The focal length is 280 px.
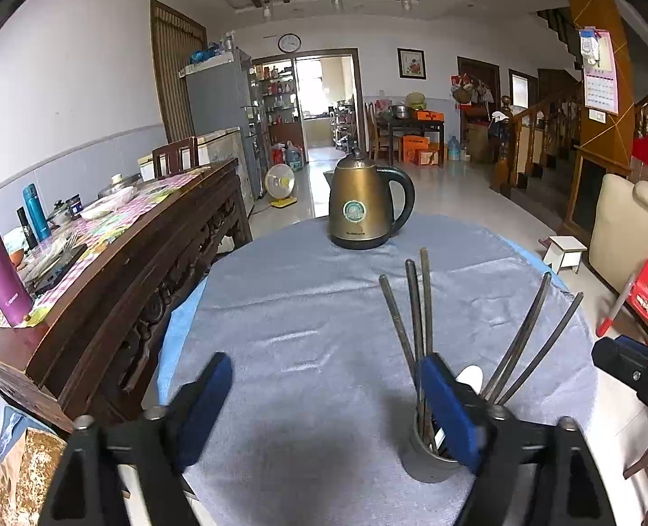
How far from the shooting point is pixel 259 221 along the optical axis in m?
2.499

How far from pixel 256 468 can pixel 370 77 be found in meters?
4.894

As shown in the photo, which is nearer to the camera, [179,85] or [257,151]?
[179,85]

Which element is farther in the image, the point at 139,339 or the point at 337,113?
the point at 337,113

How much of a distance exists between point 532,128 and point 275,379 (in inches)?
138.82

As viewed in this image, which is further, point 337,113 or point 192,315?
point 337,113

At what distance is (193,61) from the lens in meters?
2.102

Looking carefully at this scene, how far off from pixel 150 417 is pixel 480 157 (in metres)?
5.111

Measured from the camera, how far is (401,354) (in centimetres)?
38.6

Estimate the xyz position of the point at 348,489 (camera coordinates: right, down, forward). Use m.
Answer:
(0.027, 0.247, 0.226)

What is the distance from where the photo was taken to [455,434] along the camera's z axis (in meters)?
0.068

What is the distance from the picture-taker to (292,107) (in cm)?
409.3

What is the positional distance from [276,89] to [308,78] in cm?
63.0

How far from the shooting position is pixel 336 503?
0.695 feet

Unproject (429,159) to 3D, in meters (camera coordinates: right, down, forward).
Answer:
(1.613, -1.610, 3.834)

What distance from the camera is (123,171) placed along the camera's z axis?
146.8cm

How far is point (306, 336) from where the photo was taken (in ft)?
1.434
